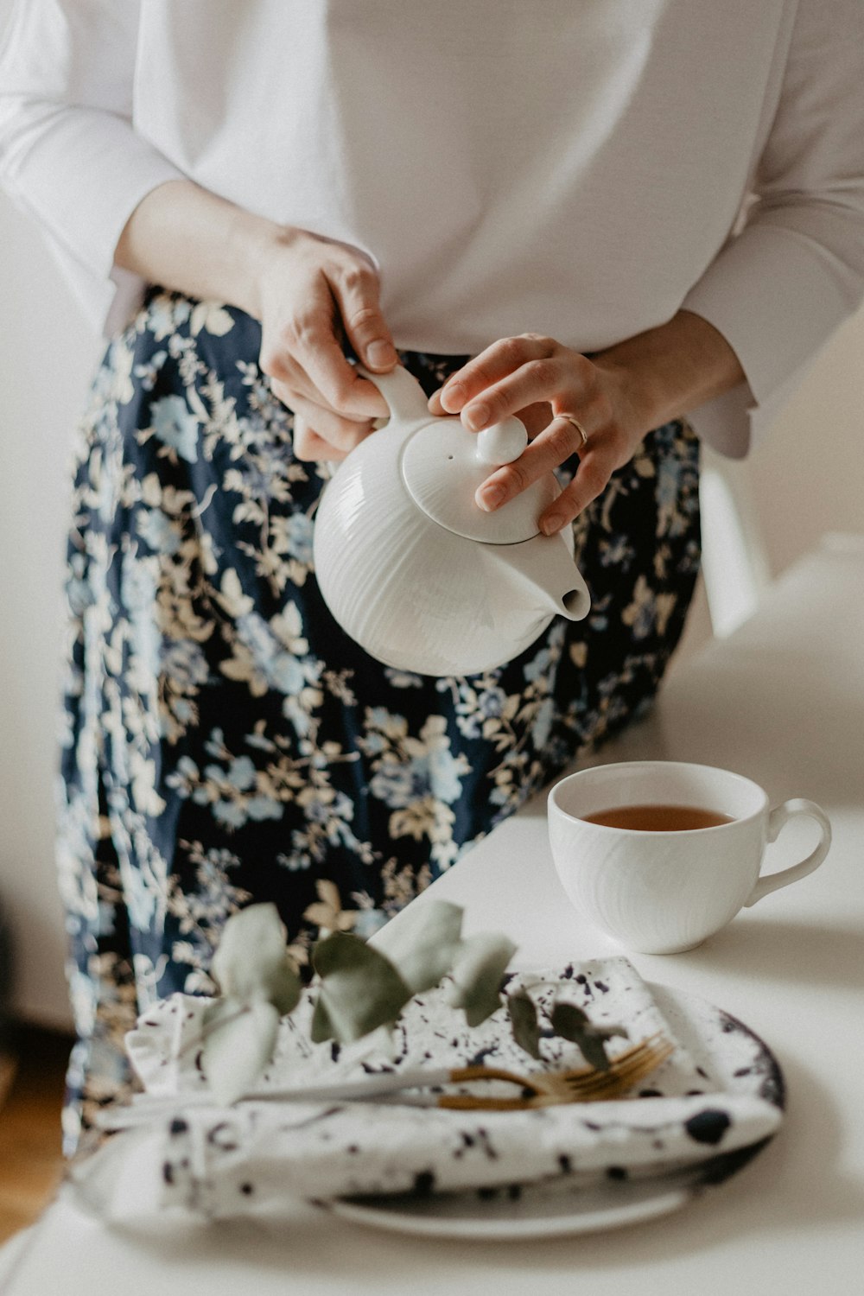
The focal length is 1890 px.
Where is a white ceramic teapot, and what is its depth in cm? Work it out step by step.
Location: (439, 543)
Edges: (359, 367), (506, 660)
Size in the image = sqrt((506 - 359)^2 + (660 - 367)^2) = 328 px
True size ≈ 15.9 cm
Depth = focal length * true size / size in the image = 1890 * 15.9 / 328 = 91.6 cm
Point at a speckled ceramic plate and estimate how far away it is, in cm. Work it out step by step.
Location: (599, 1191)
Edges: (358, 1222), (778, 1067)
Size in the image = sqrt((778 - 358)^2 + (1222 - 1067)^2) = 448 px
True size ≈ 17.0 cm
Depth = focal length * true size / size in the image = 1890 * 17.0 / 448 = 71.7 cm
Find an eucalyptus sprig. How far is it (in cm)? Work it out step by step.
Location: (365, 989)
Edges: (209, 1008), (620, 1028)
Size in the image = sqrt((620 - 209)^2 + (1028 - 1008)^2) = 411 px
True size ≈ 16.1 cm
Depth = focal length * true size / size in the image = 1890 * 16.1 / 411 = 74.0 cm
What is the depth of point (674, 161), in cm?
116.6
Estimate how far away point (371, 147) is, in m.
1.13
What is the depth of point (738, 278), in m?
1.25
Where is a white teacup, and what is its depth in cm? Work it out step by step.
Location: (670, 860)
Edges: (553, 852), (828, 847)
Size in the image = sqrt((828 - 553)^2 + (852 - 847)^2) = 275 px
True size ≈ 13.4 cm
Depth = focal length * true size / size in the image = 1890 * 13.4 / 275 = 92.1 cm
